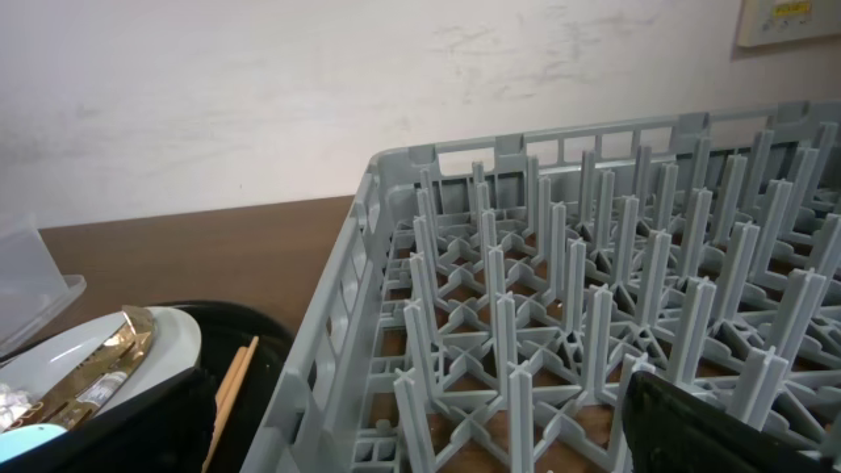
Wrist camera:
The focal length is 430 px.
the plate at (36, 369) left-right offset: 0.336m to the left
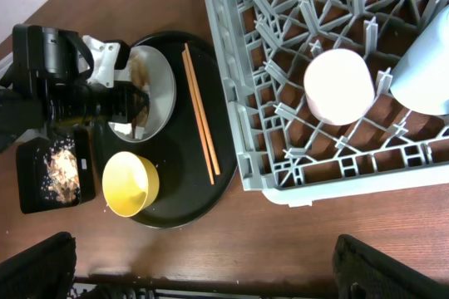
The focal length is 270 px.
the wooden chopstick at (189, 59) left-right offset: 0.026m to the left
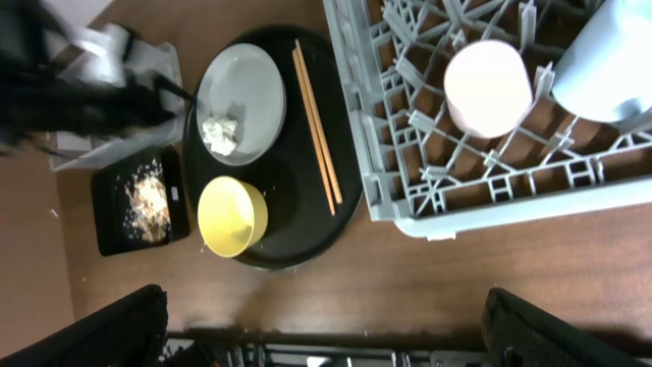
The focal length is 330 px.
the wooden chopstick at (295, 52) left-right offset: 0.042m to the left
